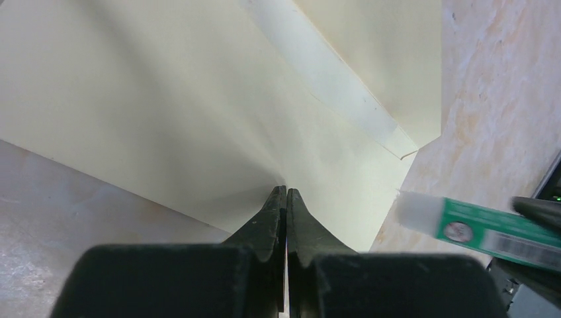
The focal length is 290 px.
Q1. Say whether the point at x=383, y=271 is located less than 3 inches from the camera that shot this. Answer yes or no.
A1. Yes.

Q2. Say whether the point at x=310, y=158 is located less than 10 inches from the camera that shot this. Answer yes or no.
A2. Yes.

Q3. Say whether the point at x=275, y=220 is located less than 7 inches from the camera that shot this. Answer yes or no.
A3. Yes.

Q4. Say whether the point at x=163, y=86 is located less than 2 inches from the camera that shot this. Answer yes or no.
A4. No.

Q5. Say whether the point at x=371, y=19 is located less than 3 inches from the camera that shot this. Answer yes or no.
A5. No.

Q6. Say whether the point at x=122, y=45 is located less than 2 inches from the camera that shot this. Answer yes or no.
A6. No.

